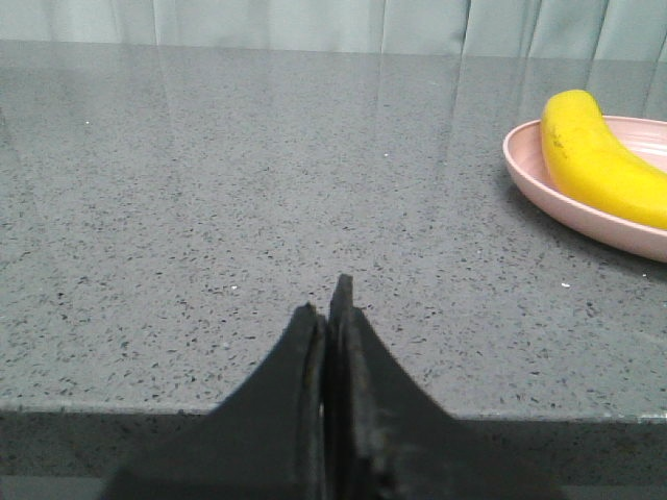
Q1. Are the camera and the spot at pixel (294, 227) more than 170 mm apart? Answer yes or no.
A1. yes

Q2. Would you say the spot at pixel (87, 18) lies more than 300 mm from where the camera is? Answer yes or no.
A2. yes

Q3. From the camera, how far is the spot at pixel (570, 196)?
A3. 293 mm, roughly.

Q4. Calculate the distance from the spot at pixel (500, 356) to the spot at pixel (570, 196).
A4. About 131 mm, straight-line.

Q5. closer to camera: the spot at pixel (501, 155) or the spot at pixel (500, 356)?
A5. The closer one is the spot at pixel (500, 356).

Q6. How far is the spot at pixel (294, 227) from the spot at pixel (105, 278)?
A6. I'd say 100 mm.

Q7. Estimate the distance from the camera to the spot at pixel (105, 278).
A7. 242 mm, roughly.

